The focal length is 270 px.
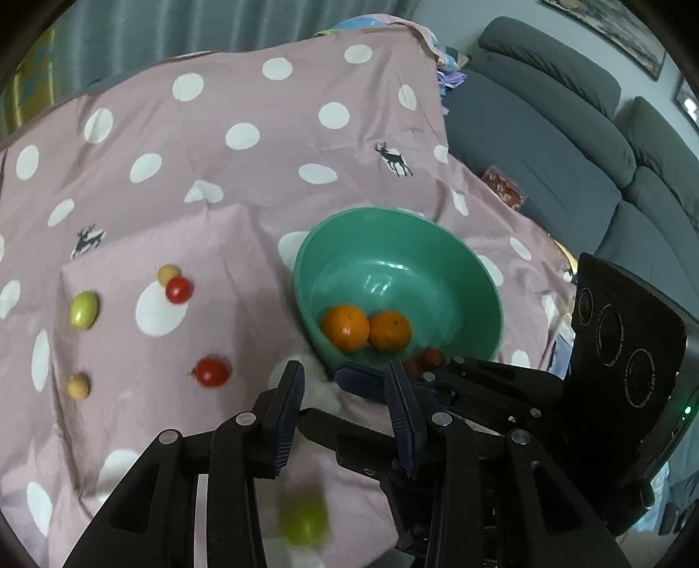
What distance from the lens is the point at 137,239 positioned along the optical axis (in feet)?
0.82

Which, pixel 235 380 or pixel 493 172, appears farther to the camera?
pixel 493 172

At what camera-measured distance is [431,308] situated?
0.32 metres

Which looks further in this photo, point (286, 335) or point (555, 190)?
point (555, 190)

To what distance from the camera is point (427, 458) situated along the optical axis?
0.218 ft

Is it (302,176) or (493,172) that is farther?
(493,172)

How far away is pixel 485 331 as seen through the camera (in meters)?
0.25

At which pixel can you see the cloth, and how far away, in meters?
[262,166], 0.416 meters

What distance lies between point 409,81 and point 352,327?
2.015ft

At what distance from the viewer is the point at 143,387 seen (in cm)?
19.6

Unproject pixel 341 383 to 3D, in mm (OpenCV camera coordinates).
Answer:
(-3, 44, 135)

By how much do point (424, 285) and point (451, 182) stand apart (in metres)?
0.41

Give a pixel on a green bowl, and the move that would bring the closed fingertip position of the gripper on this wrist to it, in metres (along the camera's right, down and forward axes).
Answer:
(459, 258), offset (0.132, -0.082, 0.163)

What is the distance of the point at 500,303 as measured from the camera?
0.807 ft

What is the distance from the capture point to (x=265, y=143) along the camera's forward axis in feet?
1.47

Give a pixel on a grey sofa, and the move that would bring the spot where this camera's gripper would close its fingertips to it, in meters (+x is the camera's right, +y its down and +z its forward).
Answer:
(546, 144), offset (0.583, -0.483, 0.395)

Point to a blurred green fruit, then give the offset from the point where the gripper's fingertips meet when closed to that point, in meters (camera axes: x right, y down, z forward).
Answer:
(304, 520), offset (-0.035, 0.149, 0.033)

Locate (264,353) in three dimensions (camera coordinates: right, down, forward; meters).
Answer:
(-0.075, 0.050, 0.233)

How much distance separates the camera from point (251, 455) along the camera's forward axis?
0.07 meters

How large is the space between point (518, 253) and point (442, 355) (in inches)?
16.25

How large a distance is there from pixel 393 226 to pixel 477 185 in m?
0.44
